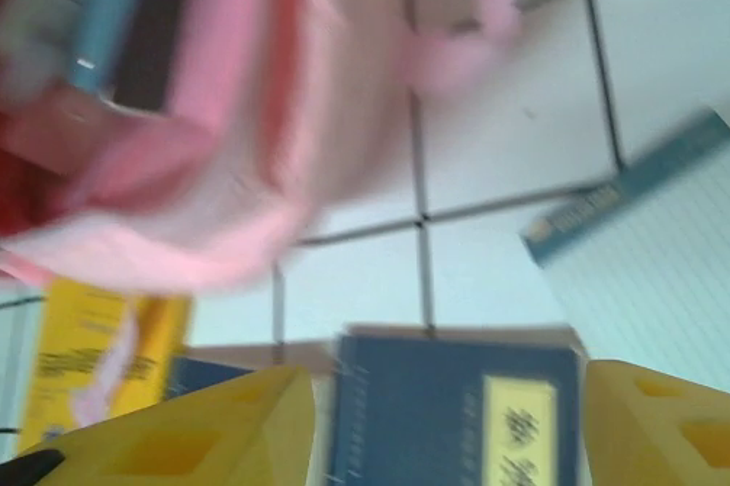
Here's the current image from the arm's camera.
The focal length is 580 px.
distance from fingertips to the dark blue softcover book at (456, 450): 172 mm
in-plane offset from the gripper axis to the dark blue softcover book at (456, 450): 7 mm right, then 140 mm down
